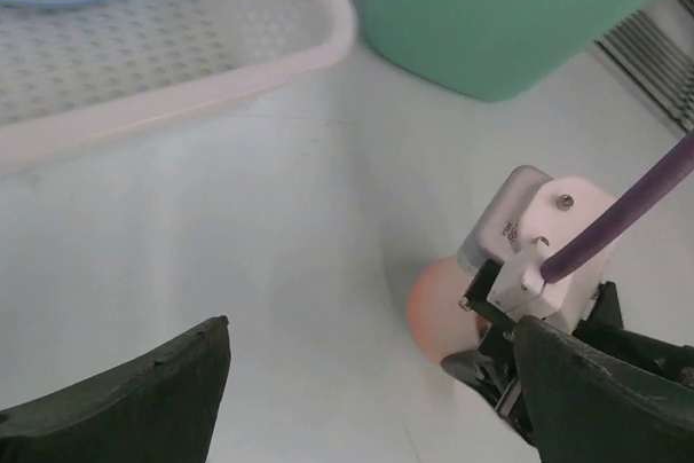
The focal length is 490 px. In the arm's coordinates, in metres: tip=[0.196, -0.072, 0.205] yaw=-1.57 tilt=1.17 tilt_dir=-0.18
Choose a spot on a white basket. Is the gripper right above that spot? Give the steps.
White basket: pixel (22, 85)
Going straight down, the gripper lands at: (259, 367)
Gap right in the picture ≈ -0.159 m
Gap up in the picture ≈ 0.169 m
Picture right, in the arm's axes = (cos(yaw), sin(yaw)) = (cos(-1.57), sin(-1.57)) = (0.001, -1.000)
Picture up, in the arm's axes = (-sin(yaw), cos(yaw)) = (1.000, 0.001)
Move = gap right × picture right + gap up × picture up = -0.159 × (0.001, -1.000) + 0.169 × (1.000, 0.001) = (0.169, 0.159) m
Goal = tip + move = (0.196, -0.072) + (0.169, 0.159) = (0.365, 0.087) m
Length of the move = √(0.169² + 0.159²) = 0.232 m
Lined up (within 0.02 m)? 0.232 ≥ 0.02, so no
